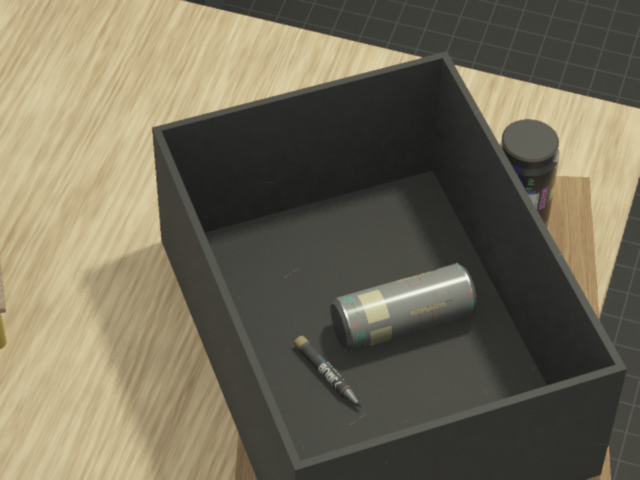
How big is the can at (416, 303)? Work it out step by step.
Real span ≈ 13.8 cm
Opposite edges: (334, 327), (473, 287)
Span in pixels = √((473 - 334)² + (327 - 287)²) = 145 px
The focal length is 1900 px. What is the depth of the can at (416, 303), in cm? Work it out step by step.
Depth = focal length × real span / span in pixels = 1900 × 13.8 / 145 = 180.8 cm
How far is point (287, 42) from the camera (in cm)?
209.4
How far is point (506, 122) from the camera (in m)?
2.02
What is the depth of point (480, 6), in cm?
317.0
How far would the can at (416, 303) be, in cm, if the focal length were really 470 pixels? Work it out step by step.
Depth = focal length × real span / span in pixels = 470 × 13.8 / 145 = 44.7 cm
